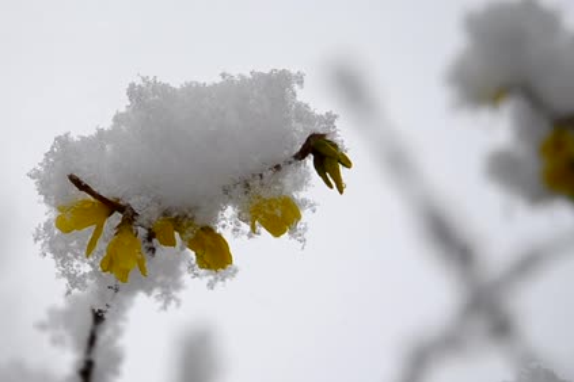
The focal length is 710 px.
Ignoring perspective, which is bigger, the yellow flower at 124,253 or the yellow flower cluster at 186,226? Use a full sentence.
In reality, between the yellow flower at 124,253 and the yellow flower cluster at 186,226, the bigger object is the yellow flower cluster.
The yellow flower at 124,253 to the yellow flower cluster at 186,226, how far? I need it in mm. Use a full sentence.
Going straight from the yellow flower at 124,253 to the yellow flower cluster at 186,226 covers 25 millimeters.
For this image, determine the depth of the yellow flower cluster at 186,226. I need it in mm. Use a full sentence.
The yellow flower cluster at 186,226 appears at a camera distance of 243 millimeters.
